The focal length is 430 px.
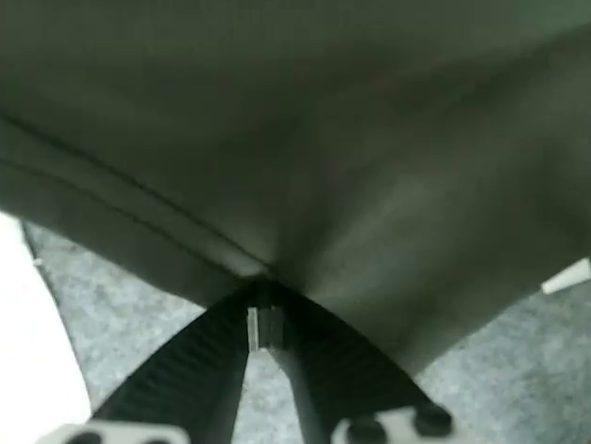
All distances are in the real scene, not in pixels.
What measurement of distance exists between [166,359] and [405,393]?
5.2 centimetres

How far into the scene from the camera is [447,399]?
0.180 meters

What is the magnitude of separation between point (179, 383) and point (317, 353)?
32 mm

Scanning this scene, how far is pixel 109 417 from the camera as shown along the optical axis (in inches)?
3.21

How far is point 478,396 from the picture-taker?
0.603ft

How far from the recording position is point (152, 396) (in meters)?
0.087

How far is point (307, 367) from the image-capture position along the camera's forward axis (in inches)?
3.83

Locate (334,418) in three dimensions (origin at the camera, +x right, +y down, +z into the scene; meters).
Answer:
(0.007, 0.037, 0.082)

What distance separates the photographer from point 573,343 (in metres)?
0.174

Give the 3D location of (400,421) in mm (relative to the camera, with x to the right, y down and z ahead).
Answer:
(19, 35, 77)

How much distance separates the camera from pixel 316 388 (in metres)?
0.090

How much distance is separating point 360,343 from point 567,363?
0.418 feet

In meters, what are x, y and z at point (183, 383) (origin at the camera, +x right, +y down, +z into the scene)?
(-0.024, 0.034, 0.091)

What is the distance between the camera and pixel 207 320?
113 millimetres

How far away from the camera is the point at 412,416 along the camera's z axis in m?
0.078

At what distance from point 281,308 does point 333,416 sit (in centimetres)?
4.2

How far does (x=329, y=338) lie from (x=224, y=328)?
27 mm
